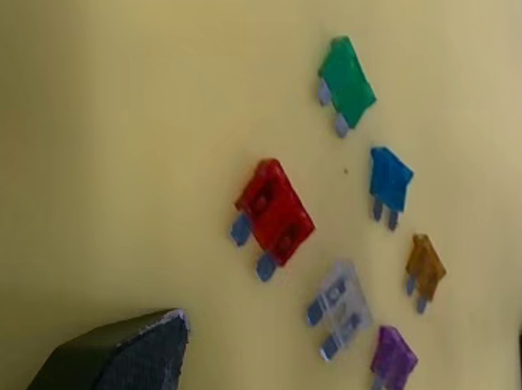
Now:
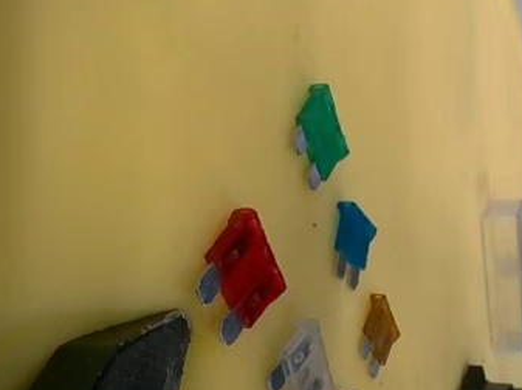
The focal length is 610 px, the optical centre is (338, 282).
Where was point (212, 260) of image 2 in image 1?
[242, 207]
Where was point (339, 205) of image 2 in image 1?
[372, 151]
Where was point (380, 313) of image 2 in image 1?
[423, 252]
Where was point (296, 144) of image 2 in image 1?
[320, 96]
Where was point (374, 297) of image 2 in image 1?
[416, 238]
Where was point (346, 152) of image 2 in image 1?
[373, 100]
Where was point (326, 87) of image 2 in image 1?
[346, 39]
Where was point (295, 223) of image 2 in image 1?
[324, 170]
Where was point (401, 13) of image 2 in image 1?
out of view
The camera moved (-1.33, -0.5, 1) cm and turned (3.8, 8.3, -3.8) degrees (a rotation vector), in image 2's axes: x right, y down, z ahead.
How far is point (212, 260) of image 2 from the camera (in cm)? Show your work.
Match in image 1: (242, 207)
Lens distortion: small
With the camera's turn undone = (242, 207) rotated by (-3.8, -8.3, 3.8) degrees = (154, 237)
Parallax in x = 154 − 212 = -58 px
Pixels from centre = 154 − 338 = -184 px
Depth = (focal length × move right − pixels from centre × move ahead) ÷ parallax = (610 × (-1.33) − (-184) × 1) ÷ (-58) = (-811.3 − (-184)) ÷ (-58) = -627.3 ÷ (-58) = 10.8 cm
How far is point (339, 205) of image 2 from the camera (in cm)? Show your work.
Match in image 1: (372, 151)
Lens distortion: small
With the camera's turn undone = (372, 151) rotated by (-3.8, -8.3, 3.8) degrees = (291, 192)
Parallax in x = 291 − 339 = -48 px
Pixels from centre = 291 − 338 = -47 px
Depth = (focal length × move right − pixels from centre × move ahead) ÷ parallax = (610 × (-1.33) − (-47) × 1) ÷ (-48) = (-811.3 − (-47)) ÷ (-48) = -764.3 ÷ (-48) = 15.9 cm
